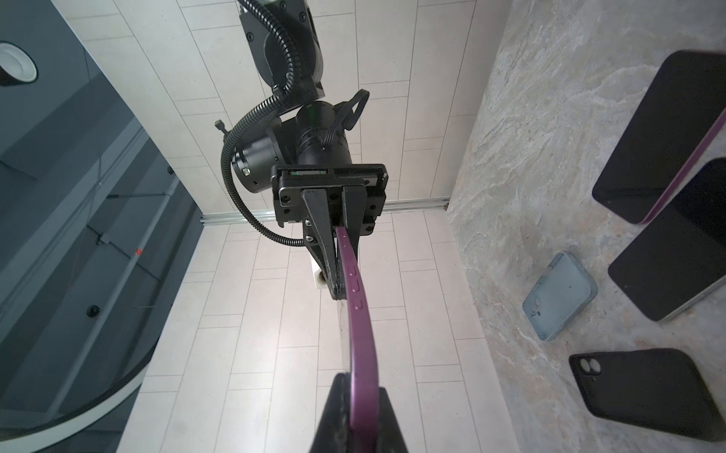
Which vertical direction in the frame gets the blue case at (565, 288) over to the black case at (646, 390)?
down
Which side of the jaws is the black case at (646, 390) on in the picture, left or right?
right
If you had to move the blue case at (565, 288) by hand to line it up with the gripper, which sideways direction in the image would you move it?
left
